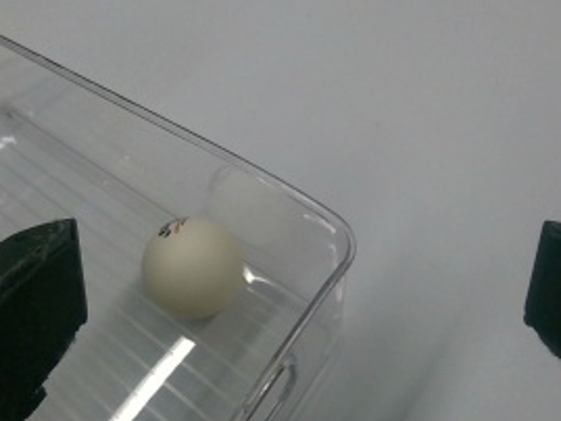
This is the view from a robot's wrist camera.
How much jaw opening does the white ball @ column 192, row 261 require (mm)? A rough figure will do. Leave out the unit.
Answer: 39
